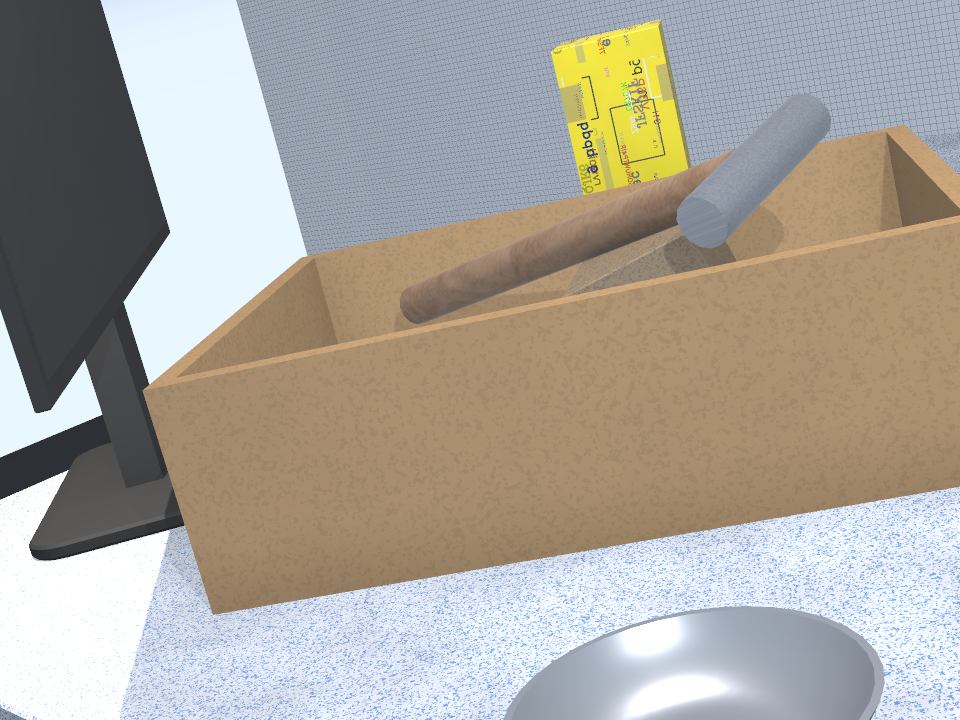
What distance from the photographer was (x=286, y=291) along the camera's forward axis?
0.903m

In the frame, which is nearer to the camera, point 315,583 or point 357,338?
point 315,583

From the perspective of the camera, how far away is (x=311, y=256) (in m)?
0.982

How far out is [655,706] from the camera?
527 mm

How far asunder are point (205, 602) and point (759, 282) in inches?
12.82

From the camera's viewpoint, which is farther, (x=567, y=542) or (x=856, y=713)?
(x=567, y=542)

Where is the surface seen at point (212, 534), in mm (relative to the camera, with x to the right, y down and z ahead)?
(-132, 86, 720)

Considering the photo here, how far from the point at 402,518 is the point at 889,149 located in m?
0.406

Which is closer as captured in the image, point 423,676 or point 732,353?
point 423,676

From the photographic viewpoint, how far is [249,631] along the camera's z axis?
70.0 cm

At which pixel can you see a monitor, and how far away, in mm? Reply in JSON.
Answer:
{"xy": [79, 261], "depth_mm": 821}

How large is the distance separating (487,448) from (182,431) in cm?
14.9

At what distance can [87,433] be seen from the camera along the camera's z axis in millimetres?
5156

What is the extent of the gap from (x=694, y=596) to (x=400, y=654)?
12.9 centimetres

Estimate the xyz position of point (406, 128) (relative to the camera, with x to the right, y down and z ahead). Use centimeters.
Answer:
(-28.6, -90.1, 569.9)

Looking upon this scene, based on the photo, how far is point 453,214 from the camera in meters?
5.694

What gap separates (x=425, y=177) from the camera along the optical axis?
5.723 metres

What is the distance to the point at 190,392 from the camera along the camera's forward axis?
700 millimetres
